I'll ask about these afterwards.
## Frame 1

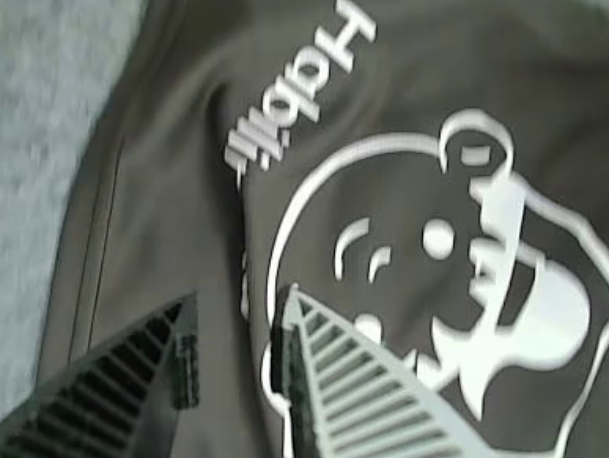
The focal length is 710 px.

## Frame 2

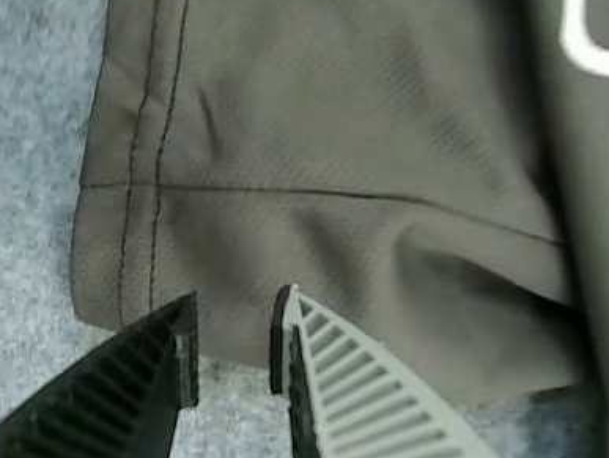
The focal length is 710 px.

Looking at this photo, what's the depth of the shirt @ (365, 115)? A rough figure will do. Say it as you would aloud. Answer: fifteen centimetres
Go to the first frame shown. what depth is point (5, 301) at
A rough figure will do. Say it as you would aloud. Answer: twenty-four centimetres
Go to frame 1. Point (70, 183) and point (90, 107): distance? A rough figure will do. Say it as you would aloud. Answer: three centimetres
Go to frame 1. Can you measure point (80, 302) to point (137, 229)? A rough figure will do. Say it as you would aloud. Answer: three centimetres
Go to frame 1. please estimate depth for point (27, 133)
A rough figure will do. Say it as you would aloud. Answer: twenty-four centimetres
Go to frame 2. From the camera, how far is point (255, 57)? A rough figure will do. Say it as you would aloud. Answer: fourteen centimetres
